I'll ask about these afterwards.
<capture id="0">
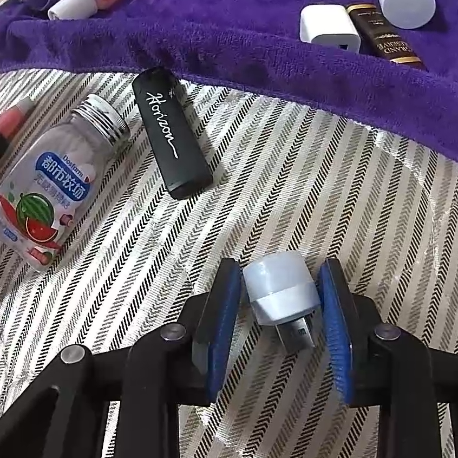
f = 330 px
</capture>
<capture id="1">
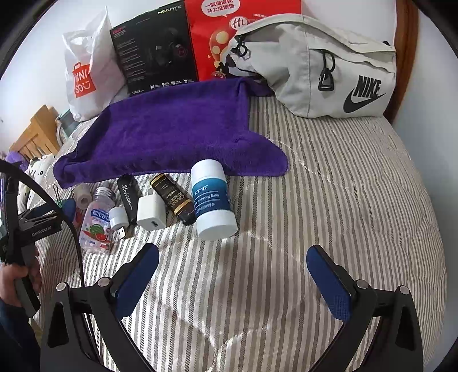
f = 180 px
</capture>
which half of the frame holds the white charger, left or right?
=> left
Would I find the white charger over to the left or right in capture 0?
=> right
